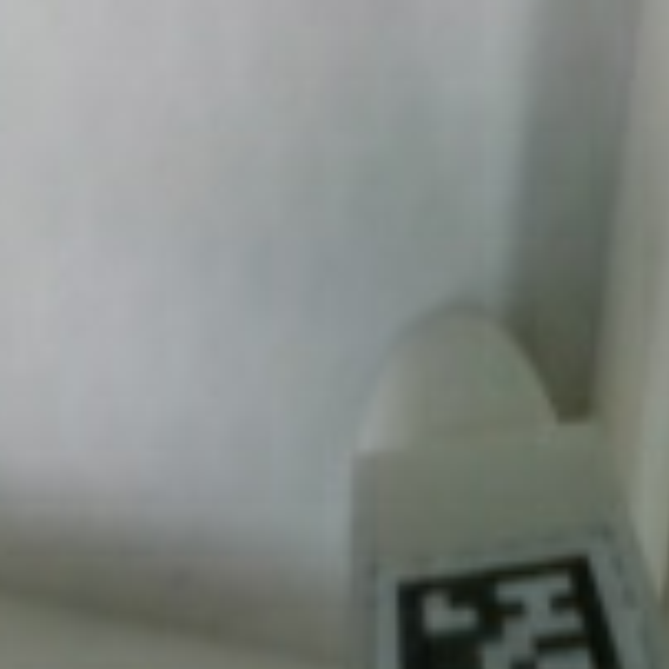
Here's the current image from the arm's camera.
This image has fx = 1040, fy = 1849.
<question>From this vantage point, how far off is pixel column 486, row 288? Measure in centimeters.</question>
<answer>15.6cm.</answer>
<question>how far apart pixel column 486, row 288 and pixel column 493, row 43
Measure in centimeters.</question>
<answer>2.0cm.</answer>
<question>From where this photo was taken, how far away is pixel column 327, row 109? Measure in centimeters.</question>
<answer>15.3cm.</answer>
<question>Find the distance between pixel column 612, row 294 and the camera. Measure in centimeters.</question>
<answer>15.3cm.</answer>
<question>Pixel column 294, row 374 and pixel column 327, row 109: distance? Measure in centimeters.</question>
<answer>2.2cm.</answer>
<question>What's the range from the camera to pixel column 294, row 374? Measure in centimeters.</question>
<answer>15.8cm.</answer>
